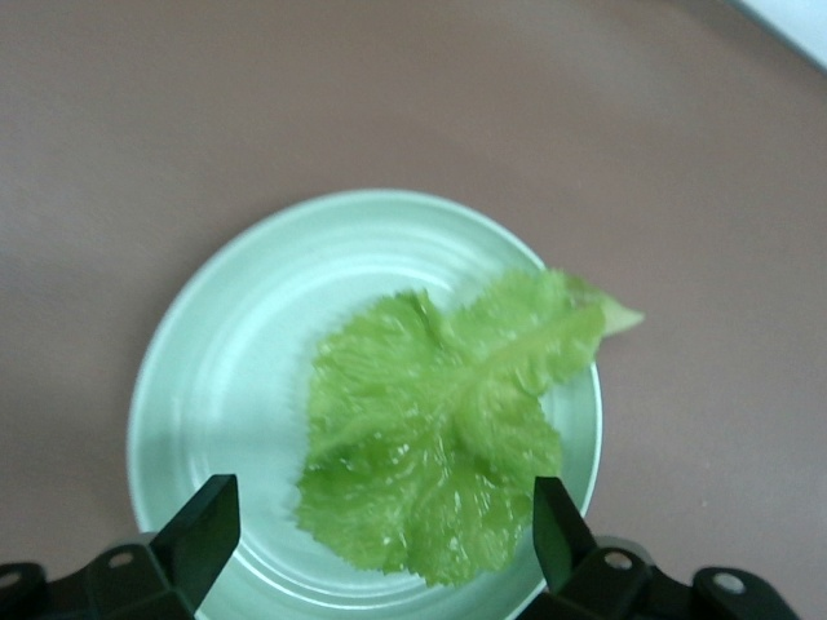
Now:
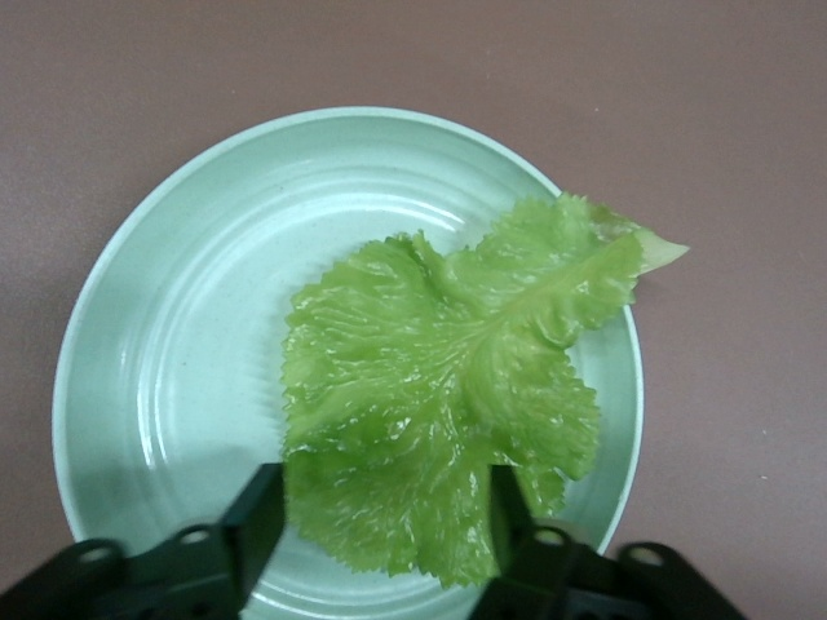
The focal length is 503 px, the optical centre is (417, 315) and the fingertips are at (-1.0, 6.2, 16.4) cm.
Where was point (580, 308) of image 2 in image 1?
[551, 364]
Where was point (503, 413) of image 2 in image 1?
[484, 445]
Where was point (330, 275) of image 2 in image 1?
[349, 327]
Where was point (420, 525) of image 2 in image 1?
[412, 533]
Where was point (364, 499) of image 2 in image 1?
[368, 511]
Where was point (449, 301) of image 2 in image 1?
[445, 348]
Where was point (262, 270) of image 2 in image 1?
[294, 318]
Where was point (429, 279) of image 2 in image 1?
[430, 330]
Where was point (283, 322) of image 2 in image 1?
[309, 363]
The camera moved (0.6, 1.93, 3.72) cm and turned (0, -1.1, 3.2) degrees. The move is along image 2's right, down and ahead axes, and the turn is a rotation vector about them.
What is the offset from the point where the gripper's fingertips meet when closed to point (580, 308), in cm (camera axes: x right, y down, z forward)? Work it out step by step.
Match in image 1: (551, 364)
Lens distortion: small
Corrected for the turn = (551, 364) rotated by (0, 1.1, -3.2) degrees = (564, 356)
Shift in y = 356 − 308 = 48 px
Pixels from centre = 356 − 315 = 41 px
Depth = (focal length × move down − pixels from centre × move ahead) ÷ shift = (503 × 1.93 − 41 × 3.72) ÷ 48 = (970.79 − 152.52) ÷ 48 = 818.27 ÷ 48 = 17.0 cm
Right of the camera = (x − centre x) × depth ÷ focal length = (580 − 417) × 17.0 ÷ 503 = 5.5 cm
Down from the camera = (y − centre y) × depth ÷ focal length = (308 − 315) × 17.0 ÷ 503 = -0.2 cm
From the fingertips = (right, down, depth) − fingertips = (5.5, -0.2, 17.0) − (-1.0, 6.2, 16.4) = (6.5, -6.4, 0.6) cm
Between the fingers? no
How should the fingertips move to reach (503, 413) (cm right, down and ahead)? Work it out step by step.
Match in image 1: (484, 445)
Lens distortion: small
Corrected for the turn = (484, 445) rotated by (0, 1.1, -3.2) degrees = (501, 441)
Shift in y = 441 − 413 = 28 px
Pixels from centre = 441 − 315 = 126 px
Depth = (focal length × move down − pixels from centre × move ahead) ÷ shift = (503 × 1.93 − 126 × 3.72) ÷ 28 = (970.79 − 468.72) ÷ 28 = 502.07 ÷ 28 = 17.9 cm
Right of the camera = (x − centre x) × depth ÷ focal length = (503 − 417) × 17.9 ÷ 503 = 3.1 cm
Down from the camera = (y − centre y) × depth ÷ focal length = (413 − 315) × 17.9 ÷ 503 = 3.5 cm
From the fingertips = (right, down, depth) − fingertips = (3.1, 3.5, 17.9) − (-1.0, 6.2, 16.4) = (4.1, -2.7, 1.5) cm
Between the fingers? no
